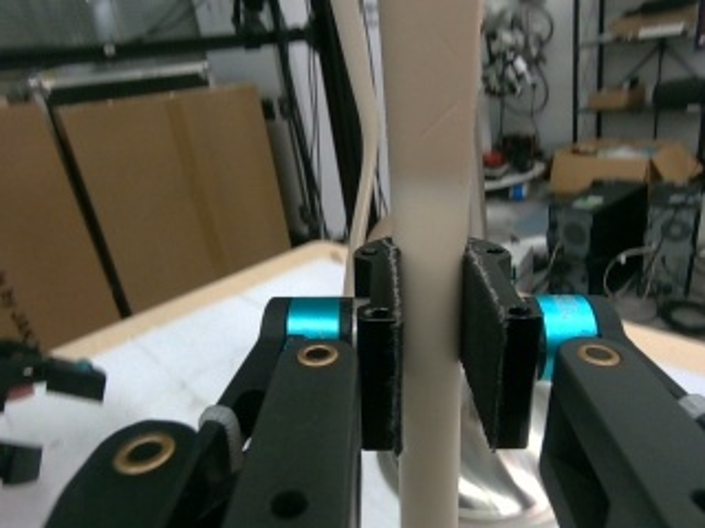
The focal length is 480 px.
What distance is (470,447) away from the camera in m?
0.30

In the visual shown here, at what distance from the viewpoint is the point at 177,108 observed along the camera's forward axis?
1.92m

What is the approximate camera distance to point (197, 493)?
0.05 meters

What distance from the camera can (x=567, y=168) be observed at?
2522 millimetres

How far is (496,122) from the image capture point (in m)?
3.26

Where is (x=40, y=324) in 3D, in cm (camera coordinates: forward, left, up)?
(181.8, 114.2, -22.3)

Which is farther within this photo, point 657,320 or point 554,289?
point 554,289

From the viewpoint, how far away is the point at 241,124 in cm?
209.0

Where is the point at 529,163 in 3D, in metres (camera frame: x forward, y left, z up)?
(3.047, -1.155, 0.651)

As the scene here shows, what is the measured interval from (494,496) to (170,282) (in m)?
1.98

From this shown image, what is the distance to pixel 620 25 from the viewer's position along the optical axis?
2558 mm

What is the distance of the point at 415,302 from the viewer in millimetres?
95

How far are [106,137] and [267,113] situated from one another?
0.75m

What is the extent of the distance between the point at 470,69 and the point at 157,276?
210.5 centimetres

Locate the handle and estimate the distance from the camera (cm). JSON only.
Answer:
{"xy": [430, 166], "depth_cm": 8.5}

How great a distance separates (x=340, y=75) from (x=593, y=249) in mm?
986

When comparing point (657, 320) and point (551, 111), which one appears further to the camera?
point (551, 111)

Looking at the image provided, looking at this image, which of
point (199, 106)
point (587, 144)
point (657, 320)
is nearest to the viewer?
point (657, 320)
